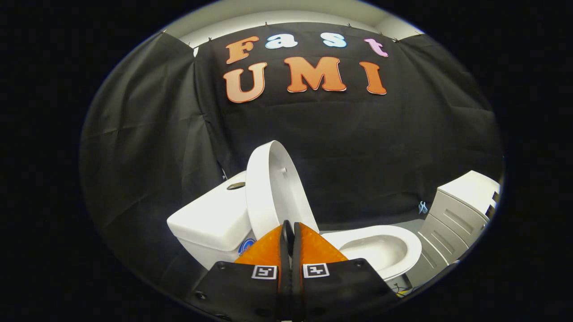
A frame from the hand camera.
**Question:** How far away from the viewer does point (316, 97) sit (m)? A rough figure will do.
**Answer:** Around 0.81 metres

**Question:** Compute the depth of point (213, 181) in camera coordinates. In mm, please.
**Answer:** Around 906 millimetres

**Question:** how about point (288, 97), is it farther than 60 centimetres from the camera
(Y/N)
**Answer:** Y

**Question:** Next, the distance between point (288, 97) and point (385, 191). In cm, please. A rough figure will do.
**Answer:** Around 105 centimetres

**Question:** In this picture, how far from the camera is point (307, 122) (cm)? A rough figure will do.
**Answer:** Around 87 centimetres

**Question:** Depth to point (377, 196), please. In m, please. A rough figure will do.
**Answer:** Around 0.98 metres

